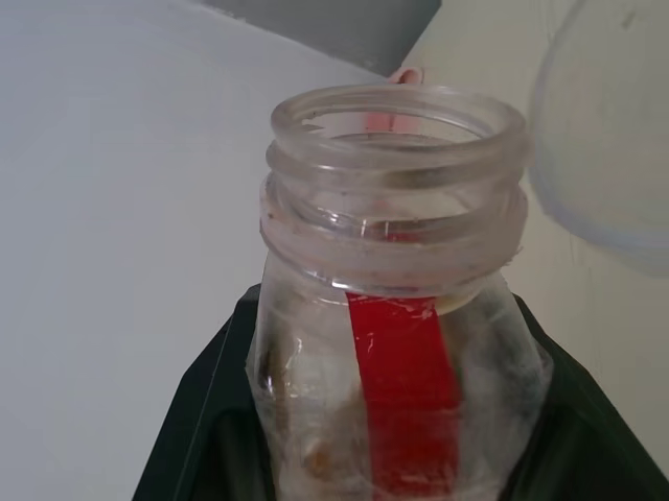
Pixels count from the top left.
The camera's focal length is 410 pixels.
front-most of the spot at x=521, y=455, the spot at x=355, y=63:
the spot at x=521, y=455
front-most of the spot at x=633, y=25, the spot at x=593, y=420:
the spot at x=593, y=420
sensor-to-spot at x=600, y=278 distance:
24.7 cm
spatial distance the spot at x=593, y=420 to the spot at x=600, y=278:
22.0 cm
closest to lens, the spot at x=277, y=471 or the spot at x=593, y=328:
the spot at x=277, y=471
